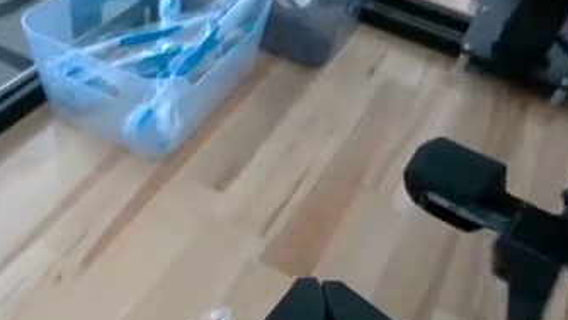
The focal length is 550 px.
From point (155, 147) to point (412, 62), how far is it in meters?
0.320

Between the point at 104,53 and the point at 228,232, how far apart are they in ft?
0.633

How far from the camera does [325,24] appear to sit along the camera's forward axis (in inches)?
22.00

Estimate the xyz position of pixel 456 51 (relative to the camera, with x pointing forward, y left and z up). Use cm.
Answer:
(64.2, -19.4, 12.0)

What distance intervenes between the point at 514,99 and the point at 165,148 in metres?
0.377

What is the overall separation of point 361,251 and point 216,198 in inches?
4.66

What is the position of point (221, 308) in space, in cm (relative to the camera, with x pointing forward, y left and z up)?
(35.6, 4.1, -9.9)

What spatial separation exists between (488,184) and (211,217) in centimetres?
22.7

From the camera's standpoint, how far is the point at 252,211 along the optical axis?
1.392ft

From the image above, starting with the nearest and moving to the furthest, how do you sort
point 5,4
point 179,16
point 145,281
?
point 145,281 < point 179,16 < point 5,4

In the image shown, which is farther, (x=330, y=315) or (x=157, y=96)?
(x=157, y=96)

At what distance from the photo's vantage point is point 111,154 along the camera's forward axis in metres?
0.447

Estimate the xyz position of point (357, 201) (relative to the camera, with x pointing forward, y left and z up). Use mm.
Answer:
(450, -60, -35)

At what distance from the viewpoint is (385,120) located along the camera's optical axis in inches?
21.14

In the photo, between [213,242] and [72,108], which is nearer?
[213,242]

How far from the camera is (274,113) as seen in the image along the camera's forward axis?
520 millimetres

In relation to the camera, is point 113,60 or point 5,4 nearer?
point 113,60

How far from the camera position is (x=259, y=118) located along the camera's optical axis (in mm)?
510

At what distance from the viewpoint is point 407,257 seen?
41.4 centimetres

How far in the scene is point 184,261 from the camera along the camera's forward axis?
0.380 metres

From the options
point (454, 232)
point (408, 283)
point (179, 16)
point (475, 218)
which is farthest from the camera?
point (179, 16)

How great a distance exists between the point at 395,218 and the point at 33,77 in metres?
0.331

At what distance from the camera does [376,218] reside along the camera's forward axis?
0.440m
